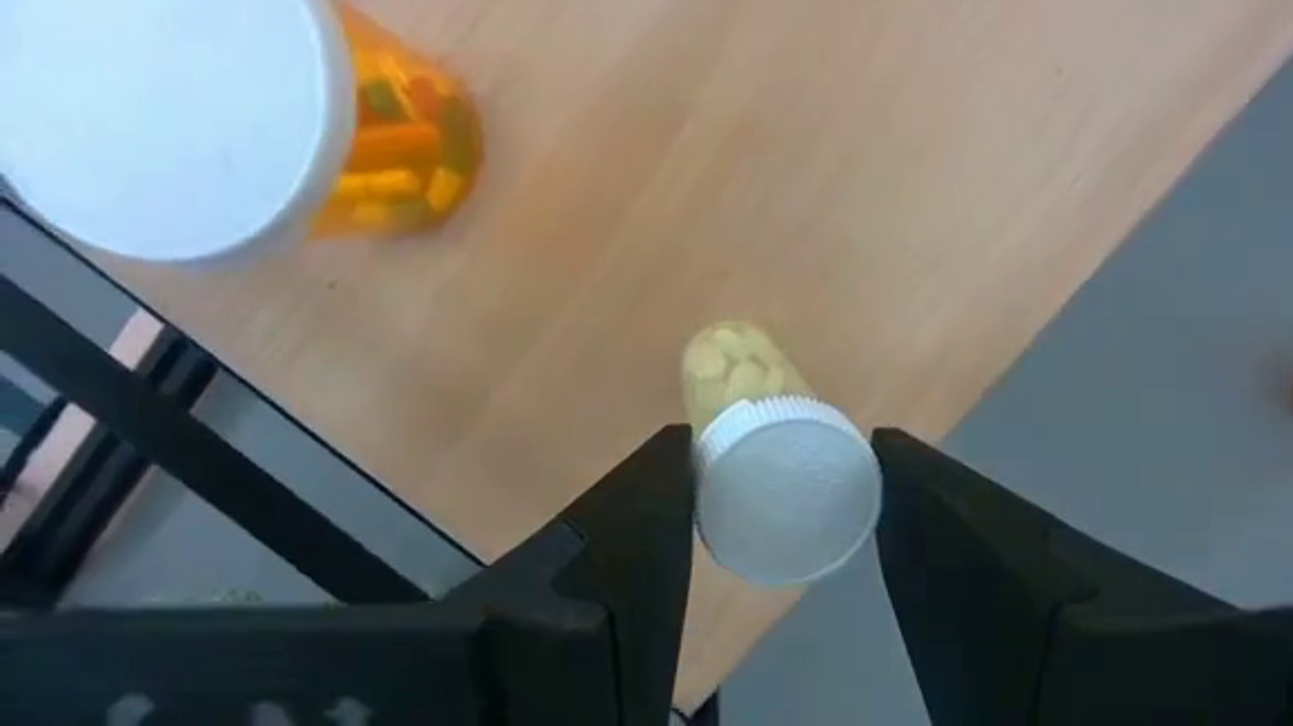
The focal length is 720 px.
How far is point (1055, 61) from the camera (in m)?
0.148
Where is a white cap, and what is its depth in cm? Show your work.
Pixel: (788, 466)
Edges: (788, 397), (788, 582)
Size in the image = 582 - 397 = 185 px
True size ≈ 2.6 cm
Depth = focal length · true size / size in the image = 720 · 2.6 / 185 = 10.1 cm
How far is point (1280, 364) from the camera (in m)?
0.312
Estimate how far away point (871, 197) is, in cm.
15.2
